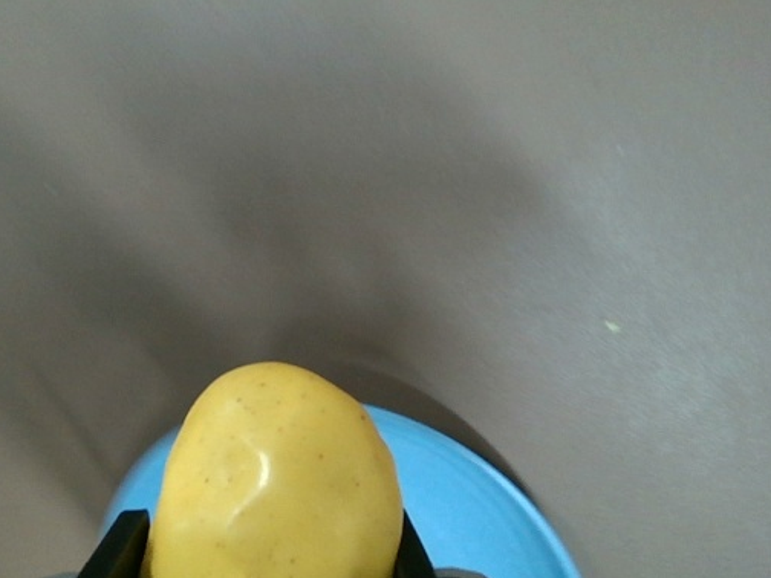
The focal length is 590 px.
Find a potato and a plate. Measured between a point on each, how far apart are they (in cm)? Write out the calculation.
Potato: pixel (277, 526), depth: about 12.5 cm
Plate: pixel (474, 522), depth: about 21.9 cm
Difference across the image: about 7.6 cm
Depth difference = 21.9 - 12.5 = 9.4 cm
Total distance = sqrt(difference across the image^2 + depth difference^2) = sqrt(7.6^2 + 9.4^2) = 12.1 cm
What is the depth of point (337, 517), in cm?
12.7
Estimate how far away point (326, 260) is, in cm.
22.7
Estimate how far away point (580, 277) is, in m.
0.203
